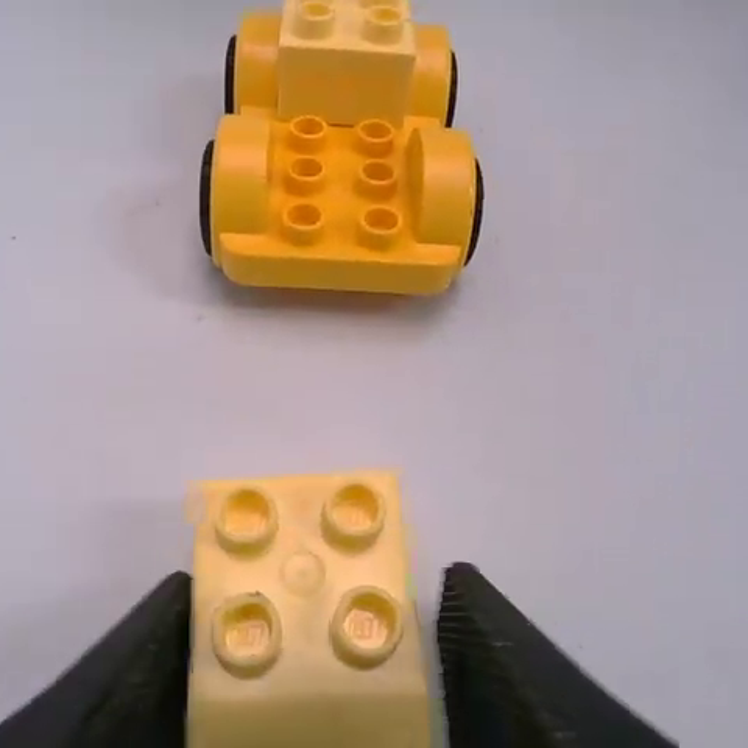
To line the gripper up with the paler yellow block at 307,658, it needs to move 0.2 cm to the left.
